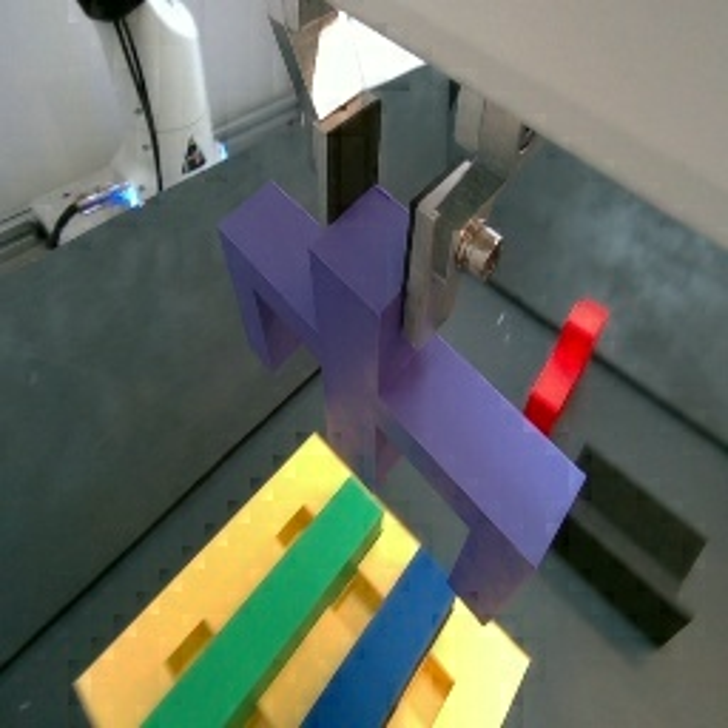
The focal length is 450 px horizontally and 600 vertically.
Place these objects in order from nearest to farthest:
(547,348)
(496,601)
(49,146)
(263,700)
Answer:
(496,601), (263,700), (547,348), (49,146)

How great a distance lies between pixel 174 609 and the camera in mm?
335

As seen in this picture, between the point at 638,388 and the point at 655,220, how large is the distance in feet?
0.53

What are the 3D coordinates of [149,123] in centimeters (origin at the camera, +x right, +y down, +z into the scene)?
(-24.4, -21.7, 52.4)

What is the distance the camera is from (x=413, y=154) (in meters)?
0.65

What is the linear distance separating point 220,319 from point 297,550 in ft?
0.71

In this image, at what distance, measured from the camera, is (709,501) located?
47.4cm

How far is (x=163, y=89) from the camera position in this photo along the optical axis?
1.671 ft

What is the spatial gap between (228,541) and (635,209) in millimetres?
573

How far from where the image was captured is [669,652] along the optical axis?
389 mm

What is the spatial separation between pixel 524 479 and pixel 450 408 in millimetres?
28

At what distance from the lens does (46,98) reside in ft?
2.40

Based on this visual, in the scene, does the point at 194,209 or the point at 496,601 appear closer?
the point at 496,601

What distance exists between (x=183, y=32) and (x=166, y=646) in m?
0.47

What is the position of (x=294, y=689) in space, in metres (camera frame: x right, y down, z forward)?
(-0.043, 0.170, 0.311)

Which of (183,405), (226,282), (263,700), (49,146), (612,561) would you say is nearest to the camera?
(263,700)

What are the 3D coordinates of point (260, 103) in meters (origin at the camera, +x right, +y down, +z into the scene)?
(-0.221, -0.460, 1.031)

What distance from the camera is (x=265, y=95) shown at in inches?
40.60

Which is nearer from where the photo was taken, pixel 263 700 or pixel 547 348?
pixel 263 700

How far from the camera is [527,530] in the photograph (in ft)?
0.43

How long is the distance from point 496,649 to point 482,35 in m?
0.34

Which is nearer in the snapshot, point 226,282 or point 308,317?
point 308,317

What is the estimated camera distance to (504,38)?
0.210 ft
